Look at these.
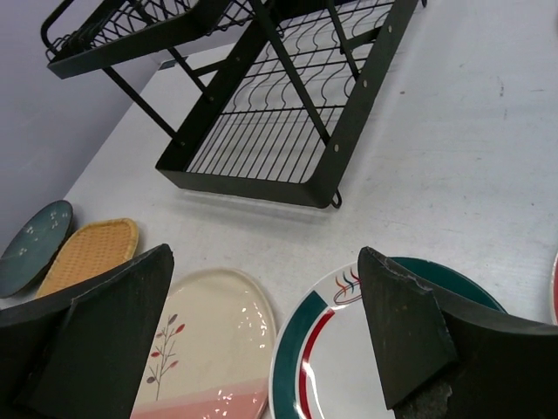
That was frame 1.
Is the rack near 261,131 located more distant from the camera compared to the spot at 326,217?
Yes
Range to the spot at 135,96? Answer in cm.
45.6
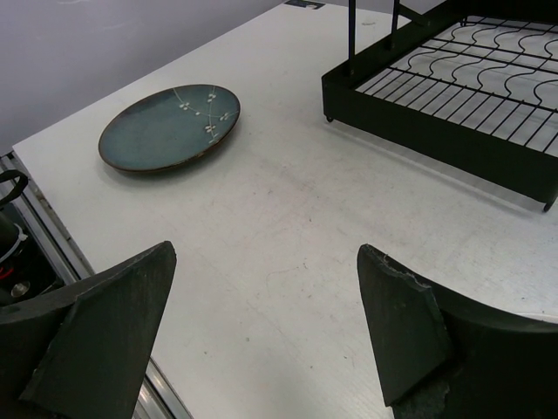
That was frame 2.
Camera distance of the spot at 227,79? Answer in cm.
61.6
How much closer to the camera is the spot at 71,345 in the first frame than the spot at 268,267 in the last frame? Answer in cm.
26.3
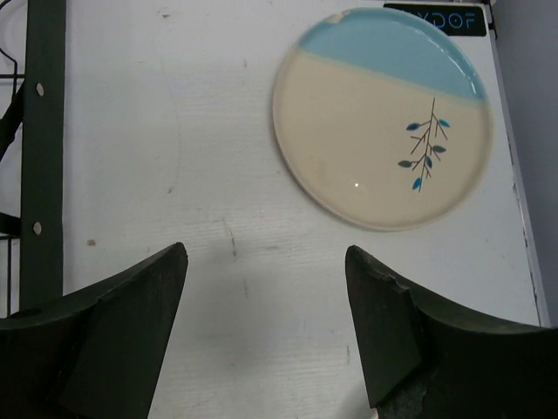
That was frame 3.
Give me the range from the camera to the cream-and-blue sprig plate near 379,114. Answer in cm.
31.2
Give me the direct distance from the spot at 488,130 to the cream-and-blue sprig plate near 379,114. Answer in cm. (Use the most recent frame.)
11.1
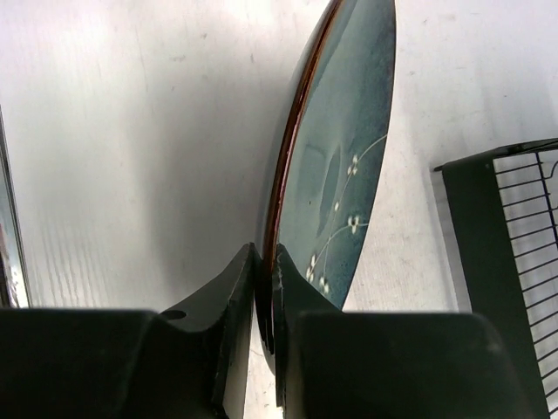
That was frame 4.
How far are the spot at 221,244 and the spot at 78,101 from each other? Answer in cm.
13.9
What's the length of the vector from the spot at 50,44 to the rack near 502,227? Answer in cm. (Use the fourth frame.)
36.0
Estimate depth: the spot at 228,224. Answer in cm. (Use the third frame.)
28.7
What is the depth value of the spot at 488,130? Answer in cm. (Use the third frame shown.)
32.6
